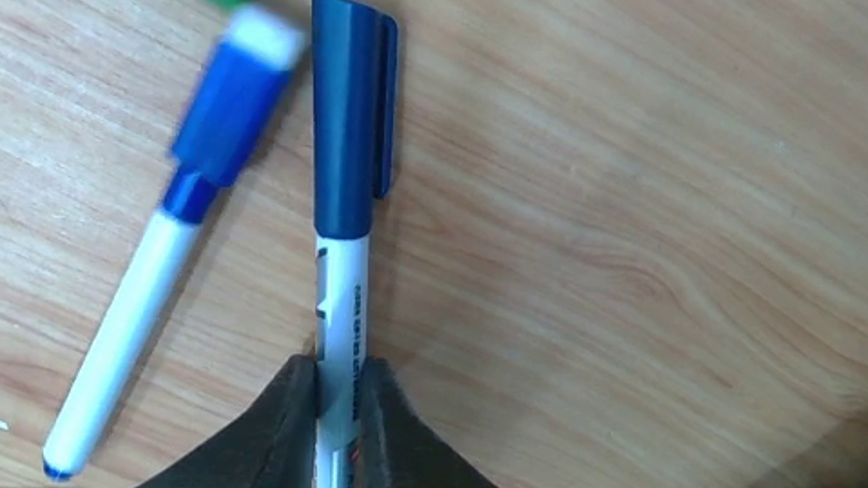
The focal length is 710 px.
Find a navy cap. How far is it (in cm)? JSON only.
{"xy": [352, 35], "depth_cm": 11.3}
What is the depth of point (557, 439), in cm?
15.8
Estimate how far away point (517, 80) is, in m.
0.13
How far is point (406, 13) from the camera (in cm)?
12.3
